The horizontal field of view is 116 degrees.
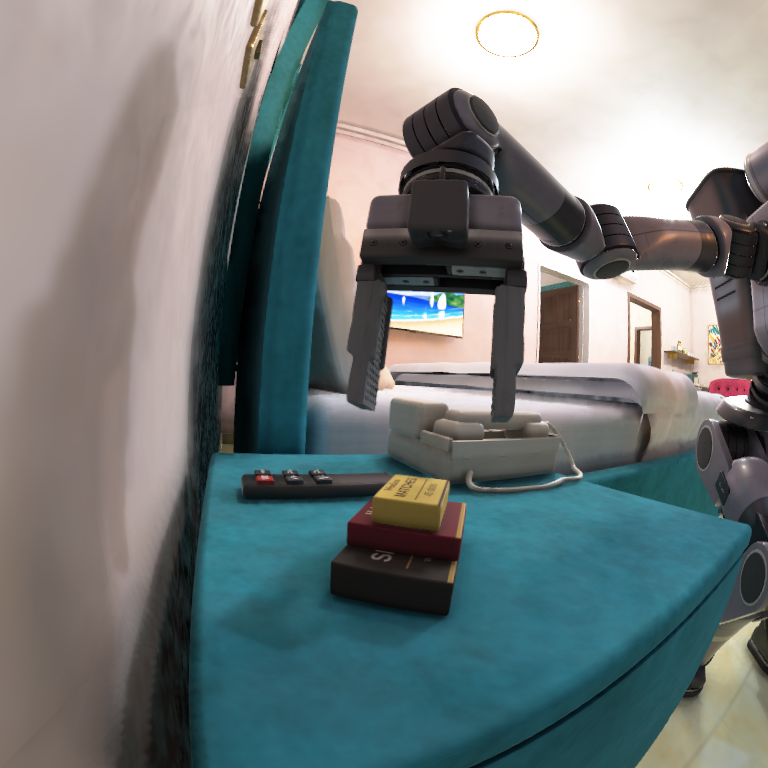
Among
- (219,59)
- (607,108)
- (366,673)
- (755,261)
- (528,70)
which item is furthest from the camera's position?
(607,108)

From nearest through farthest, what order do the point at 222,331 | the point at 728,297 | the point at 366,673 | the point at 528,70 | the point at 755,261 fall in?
the point at 366,673 → the point at 755,261 → the point at 728,297 → the point at 222,331 → the point at 528,70

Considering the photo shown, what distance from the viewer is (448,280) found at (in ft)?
0.788

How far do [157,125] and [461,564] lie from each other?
0.286 m

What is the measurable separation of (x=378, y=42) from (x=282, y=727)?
10.312 feet

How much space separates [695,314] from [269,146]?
8.381 metres

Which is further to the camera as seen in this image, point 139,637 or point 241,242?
point 241,242

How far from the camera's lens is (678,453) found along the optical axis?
3.796 ft

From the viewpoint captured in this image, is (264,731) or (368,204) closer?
(264,731)

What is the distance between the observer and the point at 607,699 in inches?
4.44

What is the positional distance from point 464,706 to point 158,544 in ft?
0.720

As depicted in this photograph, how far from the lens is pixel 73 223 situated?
0.240 feet

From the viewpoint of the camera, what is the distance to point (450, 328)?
136.92 inches

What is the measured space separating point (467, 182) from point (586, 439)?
0.869 metres

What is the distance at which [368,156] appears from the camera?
3185mm

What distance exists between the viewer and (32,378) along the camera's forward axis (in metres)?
0.063

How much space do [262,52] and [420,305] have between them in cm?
287.3

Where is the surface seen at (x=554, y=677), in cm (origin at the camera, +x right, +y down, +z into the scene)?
(6.6, 11.3, 10.5)

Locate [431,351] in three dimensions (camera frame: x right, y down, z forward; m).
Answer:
(0.444, -0.304, 3.521)

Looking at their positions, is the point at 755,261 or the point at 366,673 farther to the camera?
the point at 755,261

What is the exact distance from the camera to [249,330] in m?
0.935

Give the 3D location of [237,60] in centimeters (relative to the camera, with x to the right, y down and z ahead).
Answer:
(-15.5, -34.3, 27.8)

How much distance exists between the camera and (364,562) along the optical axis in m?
0.171
